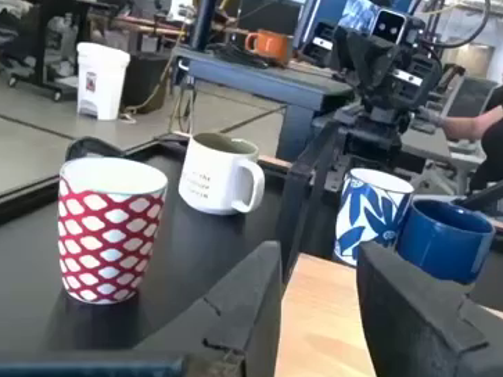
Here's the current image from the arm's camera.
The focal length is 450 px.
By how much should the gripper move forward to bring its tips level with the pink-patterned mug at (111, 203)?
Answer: Approx. 8.6 in
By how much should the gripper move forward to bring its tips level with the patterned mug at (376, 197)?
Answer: Approx. 15.4 in
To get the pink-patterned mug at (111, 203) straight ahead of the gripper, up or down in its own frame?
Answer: Down
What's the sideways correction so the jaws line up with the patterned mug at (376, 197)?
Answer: Right by 4.0 in
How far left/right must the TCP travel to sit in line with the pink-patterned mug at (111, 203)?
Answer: Left by 5.5 in
